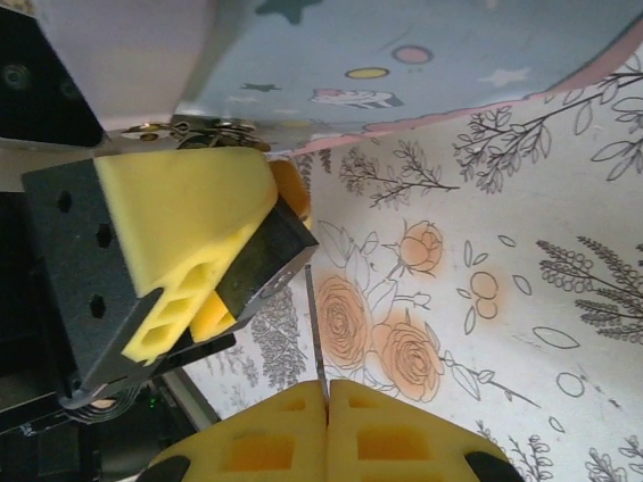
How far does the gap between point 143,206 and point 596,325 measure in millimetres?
105

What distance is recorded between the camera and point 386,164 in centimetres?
15.7

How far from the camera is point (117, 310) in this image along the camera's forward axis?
101mm

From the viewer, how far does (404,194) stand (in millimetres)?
150

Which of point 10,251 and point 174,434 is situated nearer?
point 10,251

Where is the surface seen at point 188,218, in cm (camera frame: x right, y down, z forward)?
(-3.0, -0.5, 9.9)

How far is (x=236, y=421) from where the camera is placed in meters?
0.073

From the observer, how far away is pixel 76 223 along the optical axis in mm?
108

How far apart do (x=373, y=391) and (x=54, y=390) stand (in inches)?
3.87

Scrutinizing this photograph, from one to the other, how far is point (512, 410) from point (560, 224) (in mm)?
52

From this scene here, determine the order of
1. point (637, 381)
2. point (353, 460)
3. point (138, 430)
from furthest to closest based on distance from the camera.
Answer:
point (138, 430)
point (637, 381)
point (353, 460)

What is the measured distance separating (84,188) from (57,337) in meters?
0.048

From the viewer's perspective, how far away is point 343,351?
186 millimetres

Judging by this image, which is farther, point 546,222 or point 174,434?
point 174,434

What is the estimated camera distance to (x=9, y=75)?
137mm

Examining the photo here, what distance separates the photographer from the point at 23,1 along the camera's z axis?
0.570 metres

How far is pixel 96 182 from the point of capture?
0.338 ft

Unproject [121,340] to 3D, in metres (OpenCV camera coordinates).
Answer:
(-0.047, 0.023, 0.105)

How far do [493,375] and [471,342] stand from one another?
0.035 feet

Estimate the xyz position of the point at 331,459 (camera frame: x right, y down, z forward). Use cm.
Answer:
(0.1, 3.1, 6.3)

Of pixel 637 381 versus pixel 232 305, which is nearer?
pixel 637 381

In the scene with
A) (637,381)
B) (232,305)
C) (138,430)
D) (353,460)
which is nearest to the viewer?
(353,460)

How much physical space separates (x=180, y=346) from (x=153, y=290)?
42 millimetres
